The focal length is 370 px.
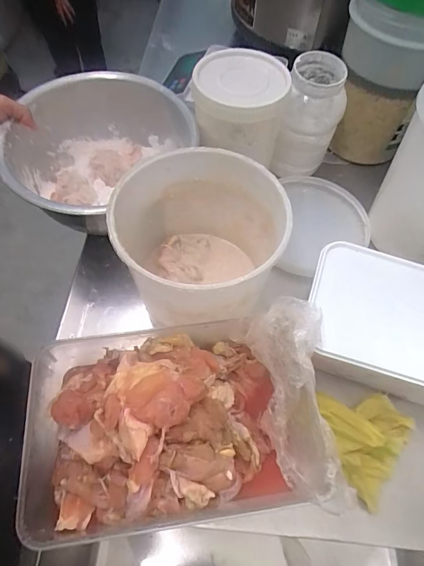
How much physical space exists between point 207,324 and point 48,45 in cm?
192.9

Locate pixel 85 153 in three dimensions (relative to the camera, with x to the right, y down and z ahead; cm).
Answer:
(-19.4, -19.9, 56.6)

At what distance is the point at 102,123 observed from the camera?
56.6 centimetres

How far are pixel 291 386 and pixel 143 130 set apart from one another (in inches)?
17.09

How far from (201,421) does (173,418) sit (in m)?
0.029

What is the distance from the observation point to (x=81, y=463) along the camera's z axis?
327 mm

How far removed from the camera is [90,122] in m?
0.560

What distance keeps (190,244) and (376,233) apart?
26.5 centimetres

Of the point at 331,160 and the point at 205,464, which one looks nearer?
the point at 205,464

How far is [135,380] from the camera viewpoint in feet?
1.094

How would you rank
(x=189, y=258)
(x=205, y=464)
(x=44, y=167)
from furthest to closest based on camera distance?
(x=44, y=167) > (x=189, y=258) > (x=205, y=464)

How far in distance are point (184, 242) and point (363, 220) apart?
27.6 cm

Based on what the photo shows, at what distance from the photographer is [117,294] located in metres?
0.493

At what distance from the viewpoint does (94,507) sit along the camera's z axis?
0.325 metres

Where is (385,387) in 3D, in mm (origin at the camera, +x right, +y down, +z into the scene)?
(195, 118, 416)

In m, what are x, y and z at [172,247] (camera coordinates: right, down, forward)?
(-0.050, -0.045, 0.469)

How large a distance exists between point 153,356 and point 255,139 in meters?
0.297

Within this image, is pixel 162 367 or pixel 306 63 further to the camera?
pixel 306 63

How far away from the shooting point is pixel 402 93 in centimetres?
50.5

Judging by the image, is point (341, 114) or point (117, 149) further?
point (117, 149)

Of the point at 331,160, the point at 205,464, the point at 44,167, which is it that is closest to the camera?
the point at 205,464

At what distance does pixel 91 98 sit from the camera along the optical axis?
53.5cm

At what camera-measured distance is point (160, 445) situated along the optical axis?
1.053ft
